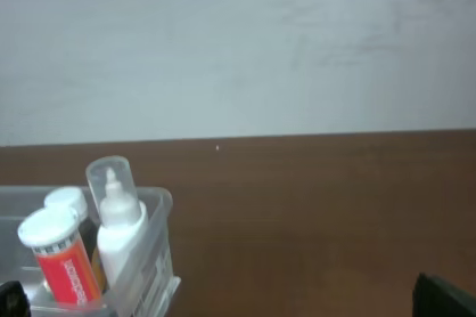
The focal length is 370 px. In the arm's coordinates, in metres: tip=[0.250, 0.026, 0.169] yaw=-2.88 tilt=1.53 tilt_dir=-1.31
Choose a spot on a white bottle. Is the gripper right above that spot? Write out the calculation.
White bottle: at (122, 210)
Going straight down, the gripper lands: below the picture
Gap right in the picture ≈ -0.069 m
Gap up in the picture ≈ 0.153 m
Picture right, in the arm's axes = (cos(yaw), sin(yaw)) = (cos(-2.88), sin(-2.88)) = (-0.966, -0.259)
Picture up, in the arm's axes = (-sin(yaw), cos(yaw)) = (0.259, -0.966)
Move = gap right × picture right + gap up × picture up = -0.069 × (-0.966, -0.259) + 0.153 × (0.259, -0.966) = (0.106, -0.130) m
Target = tip + move = (0.250, 0.026) + (0.106, -0.130) = (0.356, -0.104) m
Length of the move = √(0.106² + (-0.130)²) = 0.168 m
Lined up (within 0.02 m)? 0.168 ≥ 0.02, so no
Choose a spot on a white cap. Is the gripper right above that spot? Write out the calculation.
White cap: at (48, 225)
Going straight down, the gripper lands: below the picture
Gap right in the picture ≈ -0.101 m
Gap up in the picture ≈ 0.111 m
Picture right, in the arm's axes = (cos(yaw), sin(yaw)) = (cos(-2.88), sin(-2.88)) = (-0.966, -0.259)
Picture up, in the arm's axes = (-sin(yaw), cos(yaw)) = (0.259, -0.966)
Move = gap right × picture right + gap up × picture up = -0.101 × (-0.966, -0.259) + 0.111 × (0.259, -0.966) = (0.126, -0.081) m
Target = tip + move = (0.250, 0.026) + (0.126, -0.081) = (0.376, -0.055) m
Length of the move = √(0.126² + (-0.081)²) = 0.150 m
Lined up (within 0.02 m)? 0.150 ≥ 0.02, so no
